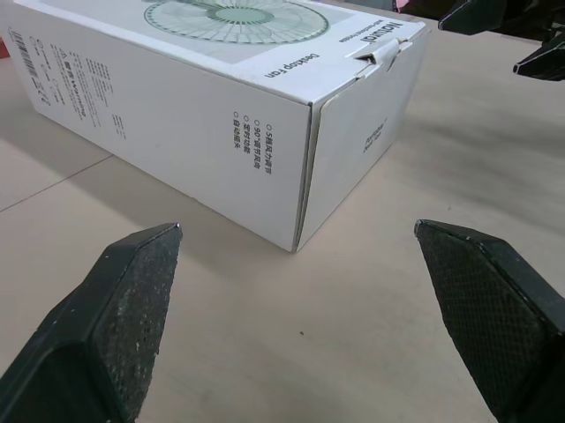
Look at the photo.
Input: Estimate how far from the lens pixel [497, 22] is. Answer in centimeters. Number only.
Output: 24.7
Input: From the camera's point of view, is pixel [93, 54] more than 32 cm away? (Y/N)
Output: N
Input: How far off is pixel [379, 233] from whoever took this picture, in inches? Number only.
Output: 8.1
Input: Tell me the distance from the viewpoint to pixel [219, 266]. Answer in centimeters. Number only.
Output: 18.0
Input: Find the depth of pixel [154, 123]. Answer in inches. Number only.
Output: 7.7
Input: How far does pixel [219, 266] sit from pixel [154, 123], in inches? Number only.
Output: 3.4
